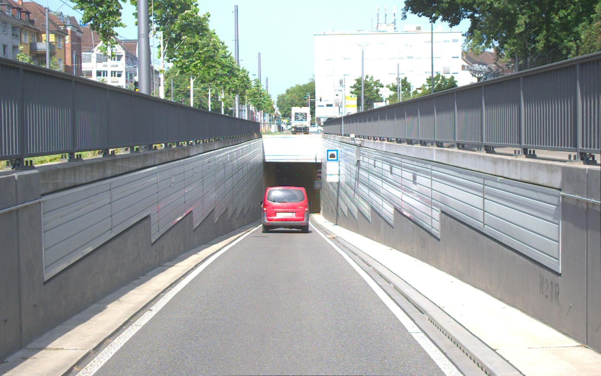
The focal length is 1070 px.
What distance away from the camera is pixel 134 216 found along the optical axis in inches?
600

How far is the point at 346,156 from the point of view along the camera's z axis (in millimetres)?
53693

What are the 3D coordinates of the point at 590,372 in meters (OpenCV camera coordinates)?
(2.28, 1.46, 8.40)

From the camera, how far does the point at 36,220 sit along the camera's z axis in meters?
9.54

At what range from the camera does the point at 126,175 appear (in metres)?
14.9

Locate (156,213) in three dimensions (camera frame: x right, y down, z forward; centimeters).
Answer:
(-231, 48, 1752)

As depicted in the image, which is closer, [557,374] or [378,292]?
[557,374]

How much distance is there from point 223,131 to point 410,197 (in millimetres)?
13779

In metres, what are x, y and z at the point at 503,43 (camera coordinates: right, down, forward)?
(7.75, -5.28, 40.59)

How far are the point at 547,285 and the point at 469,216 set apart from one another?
498 cm

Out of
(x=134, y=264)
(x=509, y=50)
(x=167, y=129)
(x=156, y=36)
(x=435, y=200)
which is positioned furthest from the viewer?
(x=509, y=50)

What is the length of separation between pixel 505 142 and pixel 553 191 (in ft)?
11.4

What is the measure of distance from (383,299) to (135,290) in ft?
11.1

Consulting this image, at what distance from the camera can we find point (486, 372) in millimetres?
8758

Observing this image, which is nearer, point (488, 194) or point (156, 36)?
point (488, 194)

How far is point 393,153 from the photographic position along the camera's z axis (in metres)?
29.1

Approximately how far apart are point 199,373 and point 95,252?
4.32 meters

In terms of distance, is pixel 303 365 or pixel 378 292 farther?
pixel 378 292

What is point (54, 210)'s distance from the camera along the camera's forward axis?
1030 cm

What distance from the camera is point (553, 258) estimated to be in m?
10.7

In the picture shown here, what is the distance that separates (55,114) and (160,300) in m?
3.11

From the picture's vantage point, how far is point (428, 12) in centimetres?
5440

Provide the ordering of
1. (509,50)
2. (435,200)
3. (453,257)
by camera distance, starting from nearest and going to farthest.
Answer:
(453,257) < (435,200) < (509,50)
